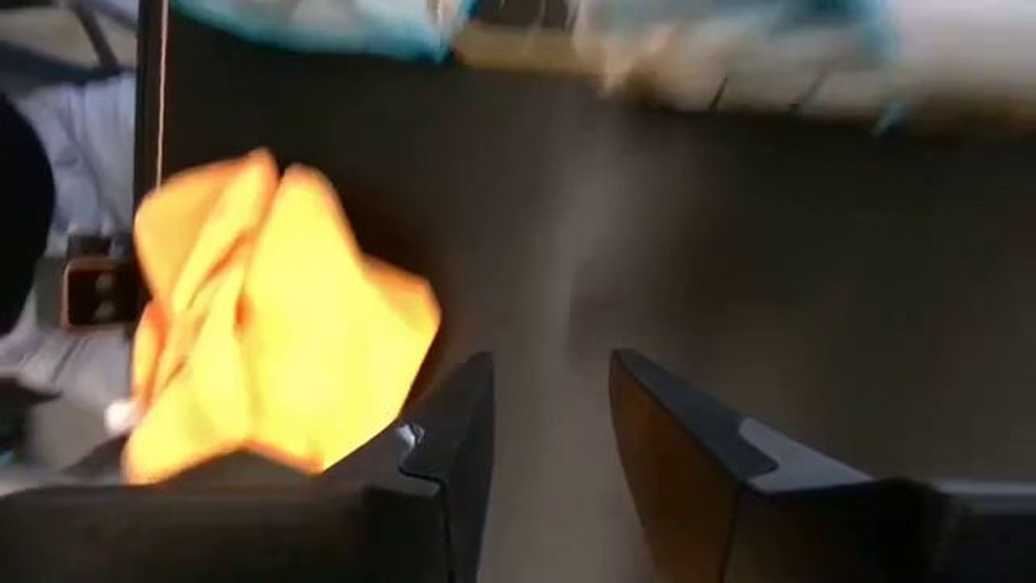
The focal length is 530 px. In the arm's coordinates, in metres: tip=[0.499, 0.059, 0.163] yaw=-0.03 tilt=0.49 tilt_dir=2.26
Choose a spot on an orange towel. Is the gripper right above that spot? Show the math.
Orange towel: at (277, 316)
Going straight down, the gripper lands at: (646, 331)
Error right in the picture ≈ -0.176 m
Error up in the picture ≈ 0.007 m
Picture right, in the arm's axes = (cos(yaw), sin(yaw)) = (cos(-0.03), sin(-0.03)) = (1.000, -0.030)
Picture up, in the arm's axes = (-sin(yaw), cos(yaw)) = (0.030, 1.000)
Move = error right · picture right + error up · picture up = -0.176 · (1.000, -0.030) + 0.007 · (0.030, 1.000) = (-0.176, 0.012) m
Goal = tip + move = (0.499, 0.059) + (-0.176, 0.012) = (0.323, 0.071) m
Length of the move = √((-0.176)² + 0.012²) = 0.176 m
Lined up (within 0.02 m)? 0.176 ≥ 0.02, so no
